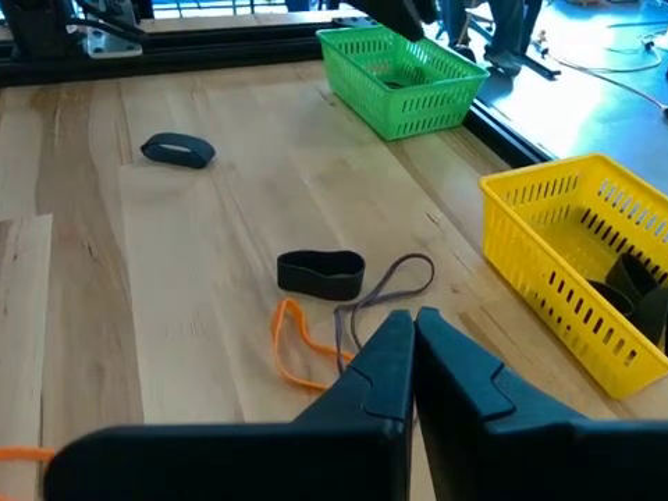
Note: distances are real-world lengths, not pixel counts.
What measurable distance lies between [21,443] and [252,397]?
0.102 meters

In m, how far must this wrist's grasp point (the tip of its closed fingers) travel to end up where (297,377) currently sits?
0.147

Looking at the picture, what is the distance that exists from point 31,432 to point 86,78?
0.390 metres

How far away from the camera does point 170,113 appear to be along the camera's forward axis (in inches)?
17.47

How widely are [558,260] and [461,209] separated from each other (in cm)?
12.9

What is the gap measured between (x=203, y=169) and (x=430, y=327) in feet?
1.063

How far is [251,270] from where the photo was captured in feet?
0.975

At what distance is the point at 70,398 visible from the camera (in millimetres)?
231

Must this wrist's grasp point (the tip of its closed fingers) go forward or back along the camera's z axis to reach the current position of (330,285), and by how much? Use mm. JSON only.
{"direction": "forward", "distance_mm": 164}

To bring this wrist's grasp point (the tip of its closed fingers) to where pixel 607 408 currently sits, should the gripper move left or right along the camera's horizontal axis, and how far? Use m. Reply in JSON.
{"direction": "right", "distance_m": 0.126}

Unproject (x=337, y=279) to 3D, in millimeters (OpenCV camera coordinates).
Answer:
(3, 17, 266)

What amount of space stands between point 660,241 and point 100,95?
50.3 cm

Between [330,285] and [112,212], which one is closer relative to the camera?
[330,285]

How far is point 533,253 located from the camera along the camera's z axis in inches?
9.87

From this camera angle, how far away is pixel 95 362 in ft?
0.808

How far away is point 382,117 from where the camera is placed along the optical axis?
0.406 metres

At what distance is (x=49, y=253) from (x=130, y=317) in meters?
0.082

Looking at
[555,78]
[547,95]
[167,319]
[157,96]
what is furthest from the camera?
[555,78]

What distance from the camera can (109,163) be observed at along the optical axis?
0.380 meters

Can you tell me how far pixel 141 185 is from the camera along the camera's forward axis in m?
0.359

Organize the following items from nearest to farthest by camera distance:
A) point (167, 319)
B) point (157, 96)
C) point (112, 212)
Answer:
point (167, 319)
point (112, 212)
point (157, 96)

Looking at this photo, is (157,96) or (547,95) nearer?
(157,96)

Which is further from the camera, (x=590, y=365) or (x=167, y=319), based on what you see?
(x=167, y=319)

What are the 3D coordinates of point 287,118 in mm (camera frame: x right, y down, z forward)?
(-44, -128, 445)

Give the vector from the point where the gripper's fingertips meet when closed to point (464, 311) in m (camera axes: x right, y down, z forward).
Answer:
(0.061, 0.019, 0.168)

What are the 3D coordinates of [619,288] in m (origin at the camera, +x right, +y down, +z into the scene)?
(0.182, 0.024, 0.271)

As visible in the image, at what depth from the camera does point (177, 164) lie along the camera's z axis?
1.248 ft
